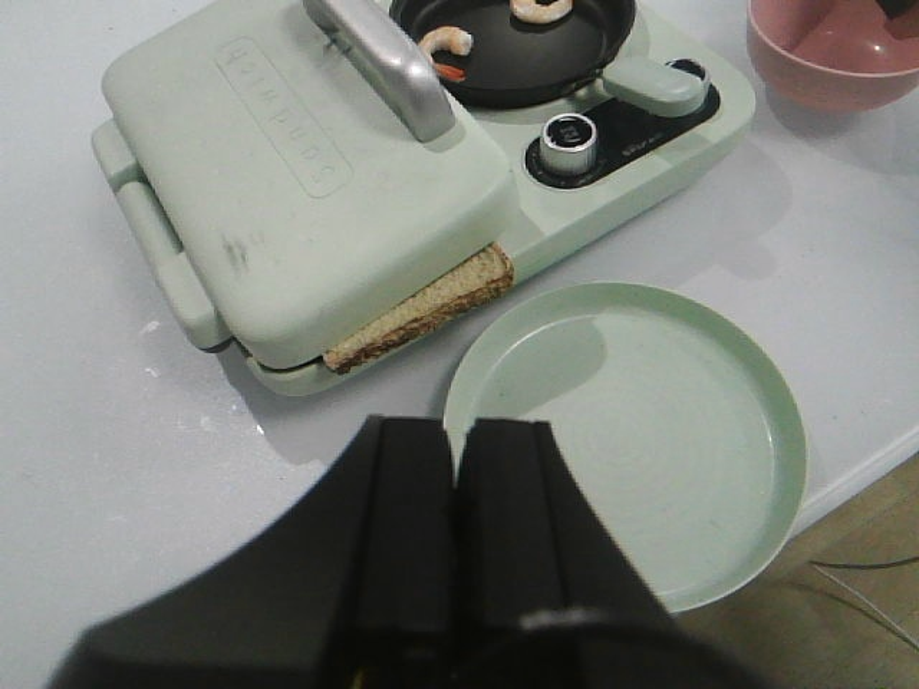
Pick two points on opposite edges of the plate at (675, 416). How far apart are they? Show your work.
Real size ≈ 18.1 cm
Opposite edges: (497, 320), (788, 530)
Size in the image = √((788 - 497)² + (530 - 320)²) = 359 px
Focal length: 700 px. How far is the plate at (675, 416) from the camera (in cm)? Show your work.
Distance = focal length × real size / size in the image = 700 × 18.1 / 359 = 35.3 cm
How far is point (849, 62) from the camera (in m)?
0.513
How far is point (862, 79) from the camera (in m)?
0.452
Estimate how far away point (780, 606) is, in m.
1.050
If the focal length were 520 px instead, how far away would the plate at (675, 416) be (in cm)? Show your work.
Distance = focal length × real size / size in the image = 520 × 18.1 / 359 = 26.2 cm
